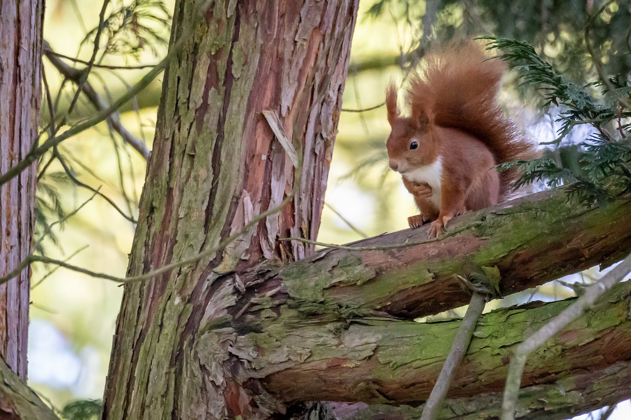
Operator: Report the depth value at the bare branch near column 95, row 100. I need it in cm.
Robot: ~106.9 centimetres
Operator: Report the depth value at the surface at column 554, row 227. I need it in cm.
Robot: ~76.5 centimetres
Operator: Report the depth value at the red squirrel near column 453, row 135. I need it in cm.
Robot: ~96.4 centimetres
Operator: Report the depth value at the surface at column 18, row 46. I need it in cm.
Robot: ~84.4 centimetres
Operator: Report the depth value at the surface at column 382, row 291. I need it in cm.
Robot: ~81.8 centimetres
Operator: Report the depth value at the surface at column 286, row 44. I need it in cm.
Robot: ~88.3 centimetres
